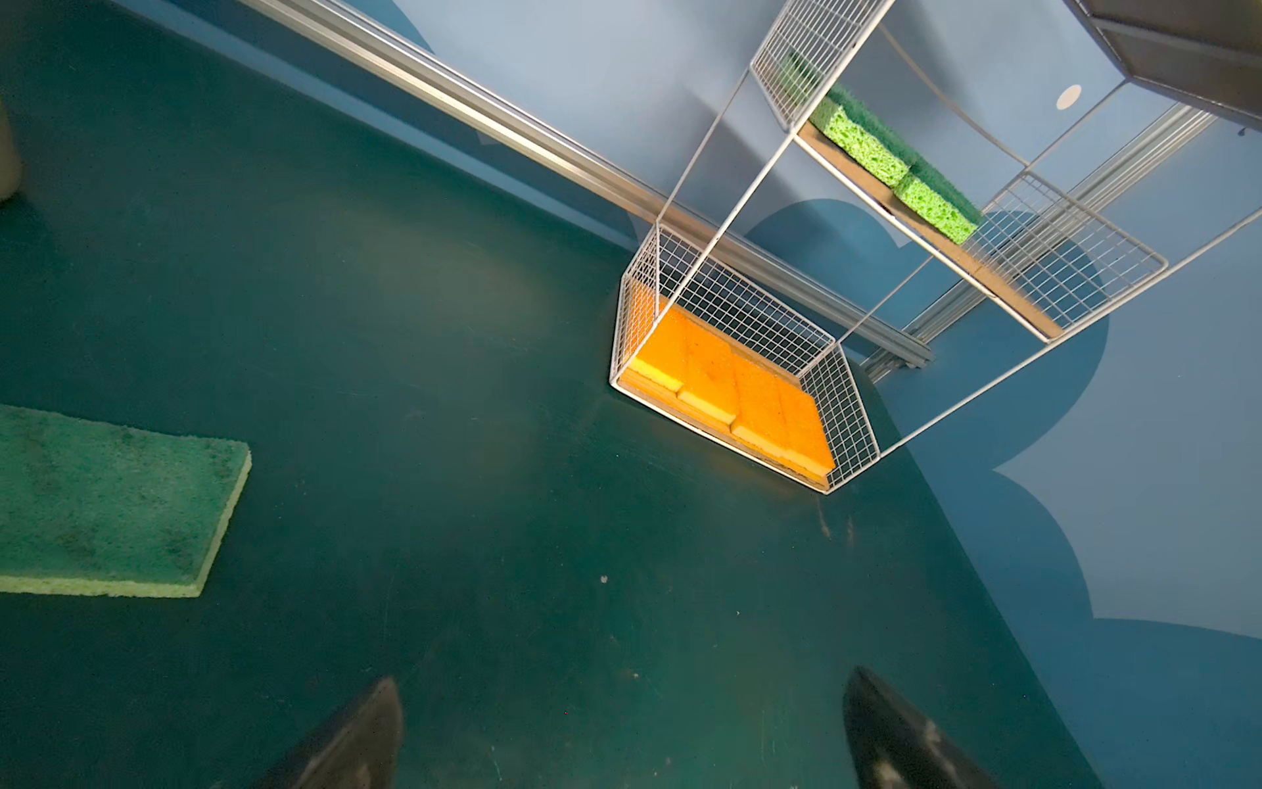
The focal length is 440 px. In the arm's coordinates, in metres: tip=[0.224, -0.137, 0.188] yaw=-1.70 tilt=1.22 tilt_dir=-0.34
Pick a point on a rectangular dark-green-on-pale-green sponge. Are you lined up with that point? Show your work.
Rectangular dark-green-on-pale-green sponge: at (116, 500)
Where the gripper would land, going straight down: (438, 745)
Gap right in the image ≈ -0.160 m
Gap up in the image ≈ 0.074 m
Image right, in the arm's axes = (cos(yaw), sin(yaw)) = (cos(-1.70), sin(-1.70)) = (-0.129, -0.992)
Image up, in the arm's axes = (-sin(yaw), cos(yaw)) = (0.992, -0.129)
Move = gap right × image right + gap up × image up = -0.160 × (-0.129, -0.992) + 0.074 × (0.992, -0.129) = (0.094, 0.149) m
New position = tip + move = (0.224, -0.137) + (0.094, 0.149) = (0.318, 0.012) m
Length of the move = √(0.094² + 0.149²) = 0.176 m
Lined up (within 0.02 m)? 0.176 ≥ 0.02, so no
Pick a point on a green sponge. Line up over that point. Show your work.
Green sponge: at (927, 192)
Where the gripper would land, going straight down: (438, 745)
Gap right in the image ≈ 0.190 m
Gap up in the image ≈ 0.273 m
Image right, in the arm's axes = (cos(yaw), sin(yaw)) = (cos(-1.70), sin(-1.70)) = (-0.129, -0.992)
Image up, in the arm's axes = (-sin(yaw), cos(yaw)) = (0.992, -0.129)
Move = gap right × image right + gap up × image up = 0.190 × (-0.129, -0.992) + 0.273 × (0.992, -0.129) = (0.246, -0.224) m
New position = tip + move = (0.224, -0.137) + (0.246, -0.224) = (0.470, -0.361) m
Length of the move = √(0.246² + (-0.224)²) = 0.333 m
Lined up already (within 0.02 m)? 0.333 ≥ 0.02, so no
